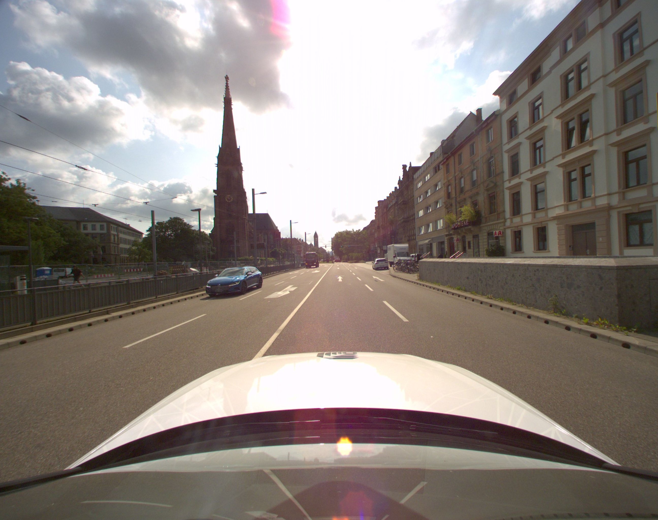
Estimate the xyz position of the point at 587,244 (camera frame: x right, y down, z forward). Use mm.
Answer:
(16508, -889, 15993)

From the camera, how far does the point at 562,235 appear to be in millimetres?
18089

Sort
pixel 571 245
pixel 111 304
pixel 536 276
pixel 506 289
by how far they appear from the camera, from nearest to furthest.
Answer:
pixel 536 276, pixel 506 289, pixel 111 304, pixel 571 245

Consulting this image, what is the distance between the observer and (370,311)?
297 inches

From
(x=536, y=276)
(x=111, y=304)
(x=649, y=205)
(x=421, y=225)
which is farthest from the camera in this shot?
(x=421, y=225)

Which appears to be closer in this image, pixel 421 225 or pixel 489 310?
pixel 489 310

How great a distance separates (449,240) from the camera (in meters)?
36.1

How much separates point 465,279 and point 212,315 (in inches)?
381

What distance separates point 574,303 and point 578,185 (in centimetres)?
1976

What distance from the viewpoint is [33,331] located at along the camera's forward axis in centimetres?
385

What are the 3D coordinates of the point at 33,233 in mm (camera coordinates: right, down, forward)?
(-4928, -400, 4041)

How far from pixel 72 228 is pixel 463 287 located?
4227 inches

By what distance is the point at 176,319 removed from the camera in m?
7.67

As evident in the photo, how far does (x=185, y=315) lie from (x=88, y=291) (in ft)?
10.1

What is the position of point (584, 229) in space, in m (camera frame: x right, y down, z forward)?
(16.43, -1.88, 16.13)

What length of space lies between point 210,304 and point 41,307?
6.43 metres

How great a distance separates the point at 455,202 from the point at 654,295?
3163 centimetres

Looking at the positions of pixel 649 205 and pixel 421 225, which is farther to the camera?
pixel 421 225

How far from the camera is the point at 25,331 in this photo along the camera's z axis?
3760 millimetres

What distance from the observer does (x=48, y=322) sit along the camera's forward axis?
4071 mm

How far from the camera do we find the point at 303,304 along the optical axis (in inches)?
352

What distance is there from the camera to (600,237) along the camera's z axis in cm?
1539

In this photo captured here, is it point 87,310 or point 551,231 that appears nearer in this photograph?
point 87,310
